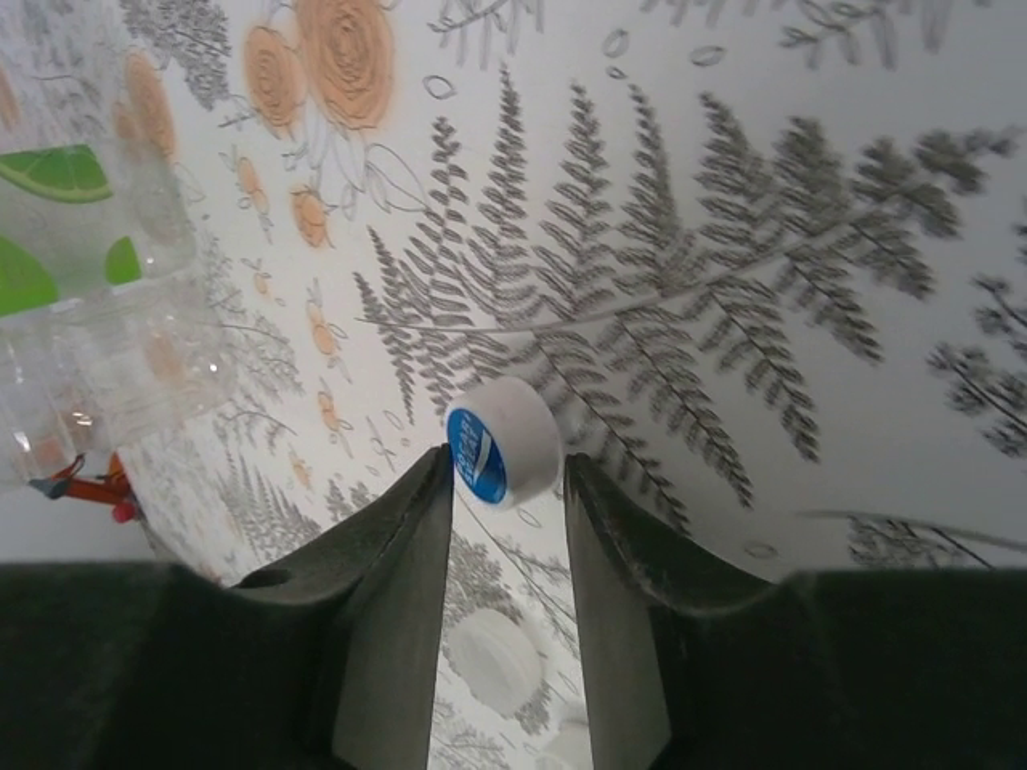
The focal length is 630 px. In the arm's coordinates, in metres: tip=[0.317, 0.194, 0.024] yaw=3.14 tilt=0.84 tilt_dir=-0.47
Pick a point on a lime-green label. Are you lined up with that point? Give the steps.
Lime-green label: pixel (20, 283)
Spot straight below the gripper: (509, 463)
Error right in the image: about -0.198 m
Error up in the image: about 0.008 m
Image right, in the arm's axes = (cos(yaw), sin(yaw)) = (cos(3.14), sin(3.14)) = (-1.000, 0.002)
Image up, in the arm's axes = (-sin(yaw), cos(yaw)) = (-0.002, -1.000)
Move = error right * image right + error up * image up = -0.198 * (-1.000, 0.002) + 0.008 * (-0.002, -1.000) = (0.198, -0.008) m
Target = tip + move = (0.317, 0.194) + (0.198, -0.008) = (0.515, 0.186) m
Distance to move = sqrt(0.198^2 + (-0.008)^2) = 0.198 m
Lined up (within 0.02 m)? 0.198 >= 0.02, so no
